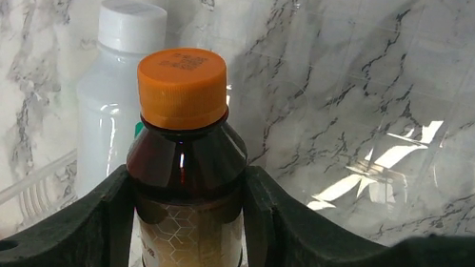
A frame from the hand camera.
**Compared with the jaws, is the white bottle @ (115, 106) on the left or the right?**
Left

**By how much should the gripper move forward to bring its tips level with the white bottle @ (115, 106)? Give it in centimeters. Roughly is fine.**
3 cm

**Estimate the distance from the camera to the brown orange-capped bottle @ (185, 134). Give it in centimeters. Roughly is fine.**
12 cm

